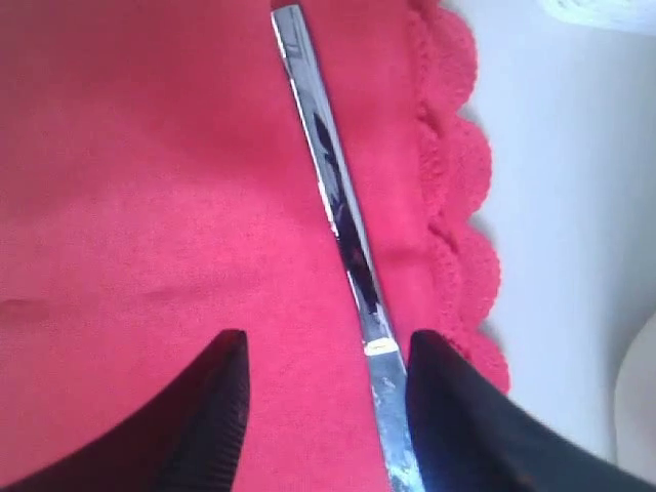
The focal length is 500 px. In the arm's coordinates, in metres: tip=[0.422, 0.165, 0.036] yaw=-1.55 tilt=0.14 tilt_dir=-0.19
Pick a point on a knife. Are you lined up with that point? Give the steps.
Knife: pixel (342, 221)
Where the gripper would land: (323, 295)
Offset right in the image ≈ 0.007 m
Offset up in the image ≈ 0.026 m
Image right, in the arm's axes = (cos(yaw), sin(yaw)) = (cos(-1.55), sin(-1.55)) = (0.021, -1.000)
Image up, in the arm's axes = (-sin(yaw), cos(yaw)) = (1.000, 0.021)
Move = offset right × image right + offset up × image up = 0.007 × (0.021, -1.000) + 0.026 × (1.000, 0.021) = (0.026, -0.006) m
Goal = tip + move = (0.422, 0.165) + (0.026, -0.006) = (0.448, 0.159) m
Length of the move = √(0.026² + (-0.006)²) = 0.027 m
Lined up (within 0.02 m)? 0.027 ≥ 0.02, so no
